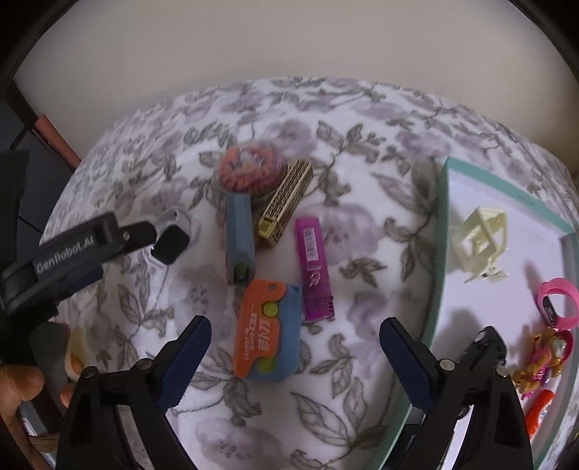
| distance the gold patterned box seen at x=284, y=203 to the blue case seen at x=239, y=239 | 0.051 m |
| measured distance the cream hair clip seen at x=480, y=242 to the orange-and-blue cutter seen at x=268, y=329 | 0.184 m |
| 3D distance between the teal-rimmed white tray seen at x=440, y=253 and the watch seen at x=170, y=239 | 0.224 m |
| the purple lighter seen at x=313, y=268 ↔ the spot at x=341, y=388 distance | 0.090 m |
